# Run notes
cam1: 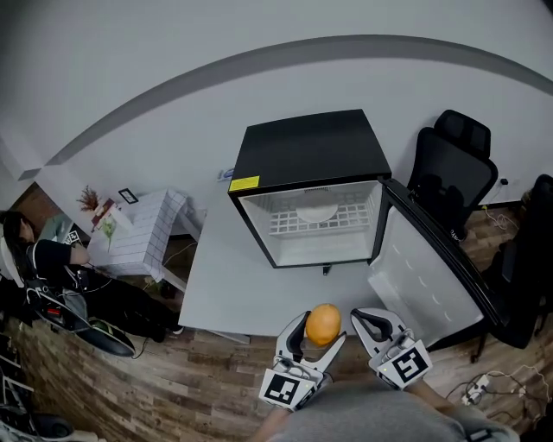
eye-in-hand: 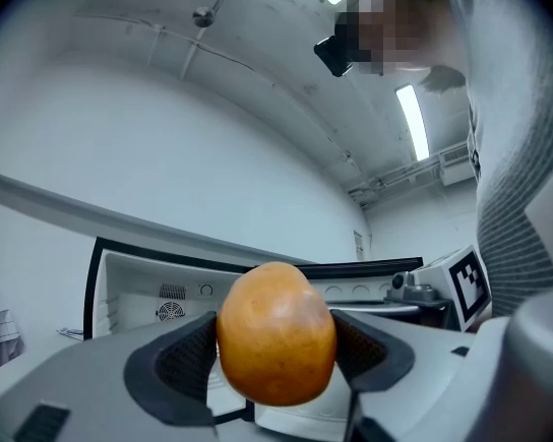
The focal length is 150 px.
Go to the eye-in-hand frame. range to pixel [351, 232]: 2719mm
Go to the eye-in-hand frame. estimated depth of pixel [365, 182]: 2945mm
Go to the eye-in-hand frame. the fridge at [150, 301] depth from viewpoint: 377mm
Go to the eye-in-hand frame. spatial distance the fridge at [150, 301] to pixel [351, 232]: 2974mm
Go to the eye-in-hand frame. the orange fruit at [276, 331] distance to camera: 71mm
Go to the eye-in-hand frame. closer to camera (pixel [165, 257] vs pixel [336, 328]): pixel [336, 328]
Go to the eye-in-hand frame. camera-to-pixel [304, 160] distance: 2345mm
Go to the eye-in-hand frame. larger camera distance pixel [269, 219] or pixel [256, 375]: pixel [269, 219]
